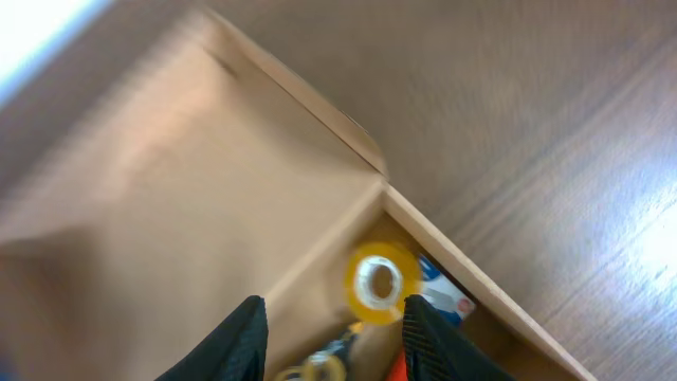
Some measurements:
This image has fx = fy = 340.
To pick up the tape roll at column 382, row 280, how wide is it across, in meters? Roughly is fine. ~0.05 meters
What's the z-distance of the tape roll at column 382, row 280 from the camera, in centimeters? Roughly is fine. ~25 centimeters
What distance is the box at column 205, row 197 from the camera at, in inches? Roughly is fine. ~8 inches
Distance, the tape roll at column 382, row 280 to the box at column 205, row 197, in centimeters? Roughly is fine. ~13 centimeters
